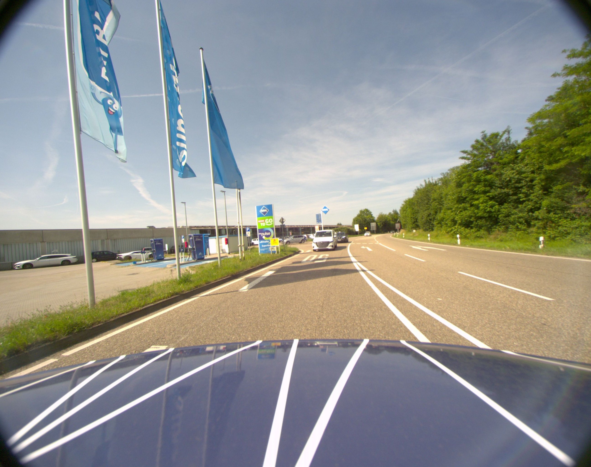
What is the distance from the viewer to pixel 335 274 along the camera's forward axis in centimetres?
820

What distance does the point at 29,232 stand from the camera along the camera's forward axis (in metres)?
25.0

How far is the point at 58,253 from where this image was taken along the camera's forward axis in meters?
27.0

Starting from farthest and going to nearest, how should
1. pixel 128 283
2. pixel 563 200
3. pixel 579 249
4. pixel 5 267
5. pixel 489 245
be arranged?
pixel 5 267 → pixel 489 245 → pixel 563 200 → pixel 579 249 → pixel 128 283

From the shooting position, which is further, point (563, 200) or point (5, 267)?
point (5, 267)

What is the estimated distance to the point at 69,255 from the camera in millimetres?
26017

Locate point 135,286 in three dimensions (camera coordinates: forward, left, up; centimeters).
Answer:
(945, 732, -231)

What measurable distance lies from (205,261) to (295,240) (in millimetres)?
24054

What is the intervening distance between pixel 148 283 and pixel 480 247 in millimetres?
23082

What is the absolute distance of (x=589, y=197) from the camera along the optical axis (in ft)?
39.1

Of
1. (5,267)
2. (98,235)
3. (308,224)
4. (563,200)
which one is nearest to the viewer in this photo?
(563,200)

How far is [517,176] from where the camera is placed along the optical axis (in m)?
16.5

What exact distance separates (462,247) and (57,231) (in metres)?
46.3

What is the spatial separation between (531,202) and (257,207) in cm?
2105

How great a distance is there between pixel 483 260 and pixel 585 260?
372cm

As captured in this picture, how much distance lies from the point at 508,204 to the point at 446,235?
427 inches

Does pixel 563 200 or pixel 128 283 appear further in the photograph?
pixel 563 200

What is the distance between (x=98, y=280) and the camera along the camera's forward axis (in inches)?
502

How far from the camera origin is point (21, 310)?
267 inches

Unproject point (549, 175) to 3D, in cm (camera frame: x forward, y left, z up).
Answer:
(1439, -1756, 415)

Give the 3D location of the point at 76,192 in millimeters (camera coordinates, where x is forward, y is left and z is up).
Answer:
(4352, 4610, 902)

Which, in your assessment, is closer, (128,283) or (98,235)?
(128,283)

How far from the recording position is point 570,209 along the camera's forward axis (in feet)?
44.0
